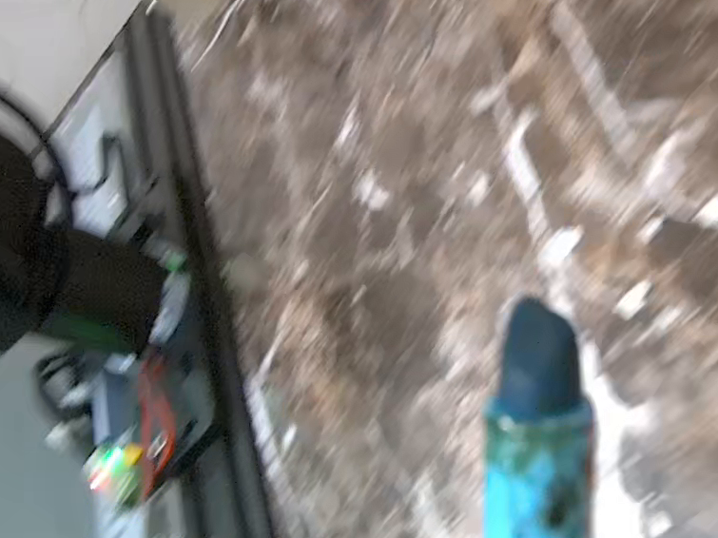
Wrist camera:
**Question:** depth from camera for the surface at <553, 260>
Measure in centimeters. Reply in plain English.
**Answer:** The surface at <553, 260> sits 23.8 centimetres from the camera.

**Question:** From the camera, how far is the surface at <307, 235> (centimeters)? Reply in plain English.
**Answer:** Measured from the camera, the surface at <307, 235> is 35.9 centimetres away.

**Question:** For my depth test, please say which of the surface at <482, 168> and the surface at <92, 430> is the farther object. Reply in plain English.
**Answer:** Comparing the surface at <92, 430> and the surface at <482, 168>, the more distant object is the surface at <92, 430>.

**Question:** The surface at <211, 57>: less than 20 centimetres from camera?
**Answer:** No.

**Question:** Which one's nearer, the surface at <52, 44> or the surface at <632, 216>? Reply in plain English.
**Answer:** Of the surface at <52, 44> and the surface at <632, 216>, the lower depth value goes to the surface at <632, 216>.

